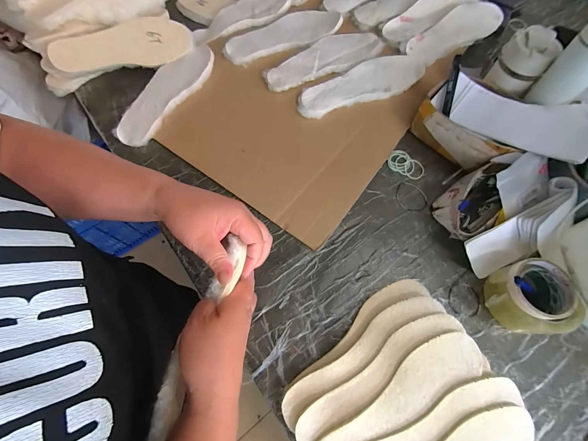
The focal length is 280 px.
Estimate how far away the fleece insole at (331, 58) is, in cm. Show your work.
Edge pixels: (263, 77), (380, 39)
True span ~ 27.9 cm
Span in the image = sqrt((380 - 263)**2 + (77 - 39)**2) = 123 px
Distance from the camera = focal length * true span / span in the image = 280 * 27.9 / 123 = 63.5 cm
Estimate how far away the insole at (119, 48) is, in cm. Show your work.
Edge pixels: (46, 50), (193, 39)
True span ~ 32.0 cm
Span in the image = sqrt((193 - 46)**2 + (50 - 39)**2) = 147 px
Distance from the camera = focal length * true span / span in the image = 280 * 32.0 / 147 = 61.0 cm
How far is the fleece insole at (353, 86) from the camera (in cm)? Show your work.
Edge pixels: (297, 104), (425, 65)
True span ~ 29.0 cm
Span in the image = sqrt((425 - 297)**2 + (104 - 65)**2) = 134 px
Distance from the camera = focal length * true span / span in the image = 280 * 29.0 / 134 = 60.6 cm
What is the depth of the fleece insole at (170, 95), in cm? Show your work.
Edge pixels: (209, 47), (119, 140)
True span ~ 27.9 cm
Span in the image = sqrt((209 - 119)**2 + (140 - 47)**2) = 129 px
Distance from the camera = focal length * true span / span in the image = 280 * 27.9 / 129 = 60.6 cm
